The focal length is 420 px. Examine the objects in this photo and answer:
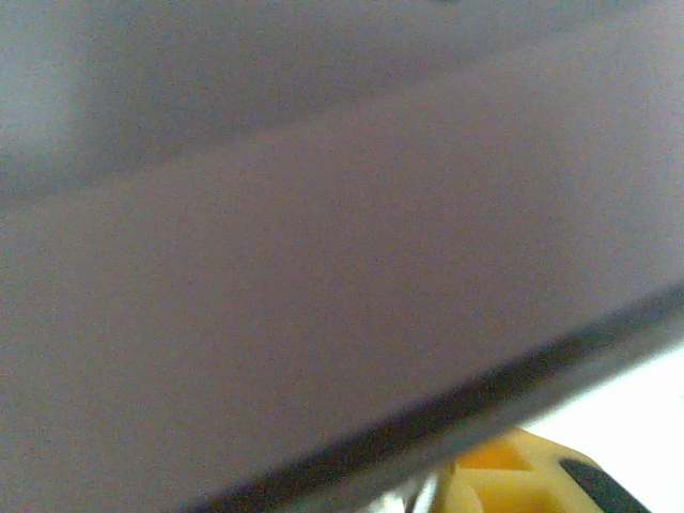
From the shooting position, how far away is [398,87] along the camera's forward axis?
0.108m

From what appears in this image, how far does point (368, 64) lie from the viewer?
0.350 ft

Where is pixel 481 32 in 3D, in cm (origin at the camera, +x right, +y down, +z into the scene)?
(4.0, -6.2, 11.3)

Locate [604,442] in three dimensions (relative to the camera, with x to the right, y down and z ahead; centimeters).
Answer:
(7.7, 5.2, 11.9)

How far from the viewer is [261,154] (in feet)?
0.334

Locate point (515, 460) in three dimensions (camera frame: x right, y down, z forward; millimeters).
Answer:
(27, 30, 63)

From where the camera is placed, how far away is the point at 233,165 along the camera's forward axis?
0.331ft

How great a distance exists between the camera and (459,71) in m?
0.111

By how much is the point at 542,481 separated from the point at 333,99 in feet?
0.295

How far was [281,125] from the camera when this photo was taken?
0.103 meters

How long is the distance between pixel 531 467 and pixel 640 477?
9.0cm

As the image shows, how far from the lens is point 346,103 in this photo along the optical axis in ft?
0.346

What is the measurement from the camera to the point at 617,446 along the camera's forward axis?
4.70 inches

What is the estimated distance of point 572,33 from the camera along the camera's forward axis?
11.8cm
